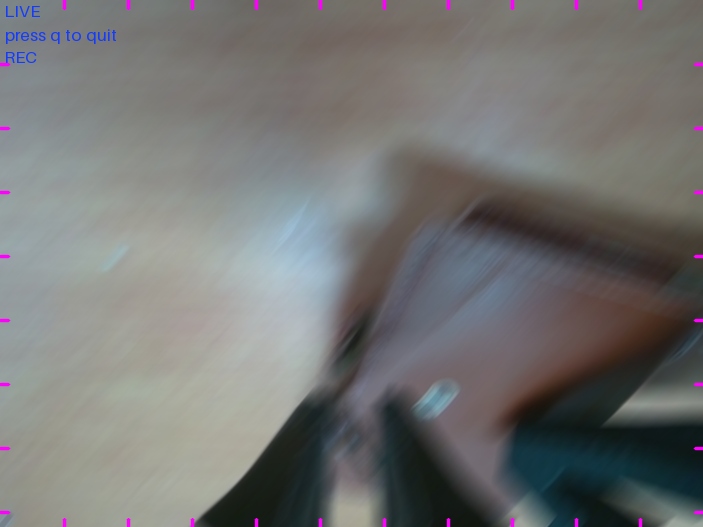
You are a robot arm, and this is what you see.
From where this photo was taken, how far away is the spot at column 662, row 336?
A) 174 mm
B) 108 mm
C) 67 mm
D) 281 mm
B

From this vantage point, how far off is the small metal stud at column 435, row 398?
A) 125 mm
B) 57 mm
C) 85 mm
A

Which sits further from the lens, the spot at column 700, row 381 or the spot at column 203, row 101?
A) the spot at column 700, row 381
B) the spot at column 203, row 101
A

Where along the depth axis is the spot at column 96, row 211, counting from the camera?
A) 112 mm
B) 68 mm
A

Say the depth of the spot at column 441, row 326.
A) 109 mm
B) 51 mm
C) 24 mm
A

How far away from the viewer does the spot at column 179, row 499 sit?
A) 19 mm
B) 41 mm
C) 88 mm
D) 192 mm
D

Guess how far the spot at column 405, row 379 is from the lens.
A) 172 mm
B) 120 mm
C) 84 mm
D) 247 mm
B

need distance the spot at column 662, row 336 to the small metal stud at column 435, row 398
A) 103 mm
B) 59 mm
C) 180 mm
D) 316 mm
B

